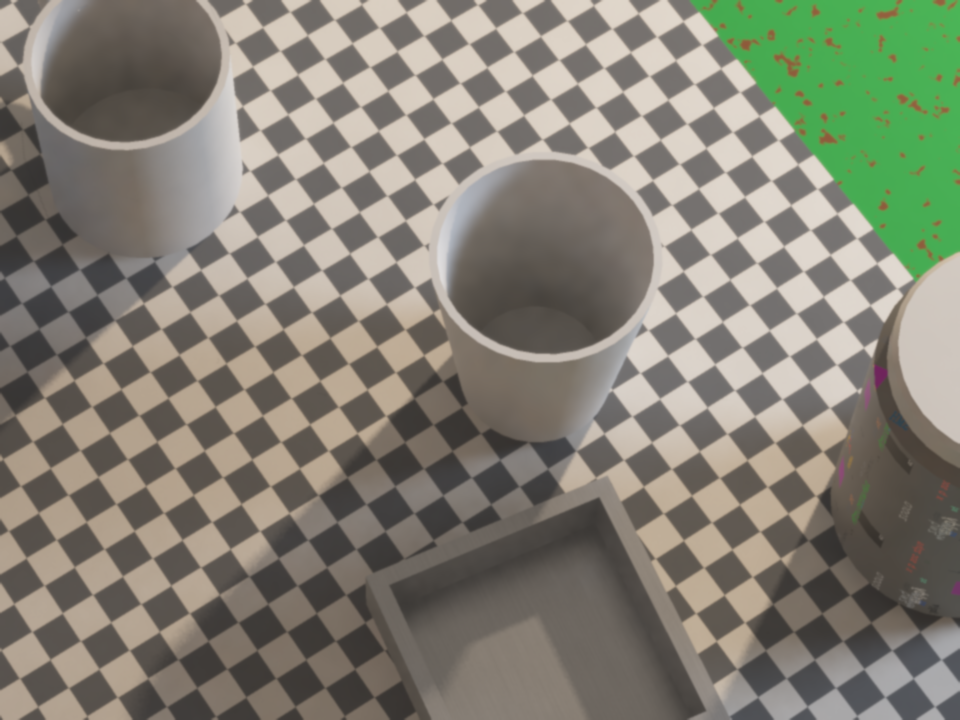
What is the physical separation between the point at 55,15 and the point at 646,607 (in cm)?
30.9

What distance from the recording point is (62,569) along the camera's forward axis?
1.161 meters

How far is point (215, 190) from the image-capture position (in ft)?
3.914

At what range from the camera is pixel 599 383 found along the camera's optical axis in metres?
1.135

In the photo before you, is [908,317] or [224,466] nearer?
[908,317]

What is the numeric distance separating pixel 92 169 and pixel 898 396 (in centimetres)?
31.3

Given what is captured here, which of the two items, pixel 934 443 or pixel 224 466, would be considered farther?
pixel 224 466

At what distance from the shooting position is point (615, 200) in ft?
3.686

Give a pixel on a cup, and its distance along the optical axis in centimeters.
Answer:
(542,288), 119.3 centimeters

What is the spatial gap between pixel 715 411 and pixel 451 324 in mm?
138

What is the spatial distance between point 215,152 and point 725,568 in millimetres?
246

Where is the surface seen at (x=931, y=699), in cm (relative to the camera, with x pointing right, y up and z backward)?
(16.6, -12.5, -114.7)

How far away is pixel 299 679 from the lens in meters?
1.146

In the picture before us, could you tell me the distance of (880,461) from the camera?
1.079 m

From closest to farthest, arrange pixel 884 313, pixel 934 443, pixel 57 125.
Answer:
pixel 934 443
pixel 57 125
pixel 884 313

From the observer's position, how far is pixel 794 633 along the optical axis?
1157mm

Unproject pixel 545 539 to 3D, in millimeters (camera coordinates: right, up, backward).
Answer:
(24, -67, -1161)

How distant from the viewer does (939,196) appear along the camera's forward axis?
123.3cm
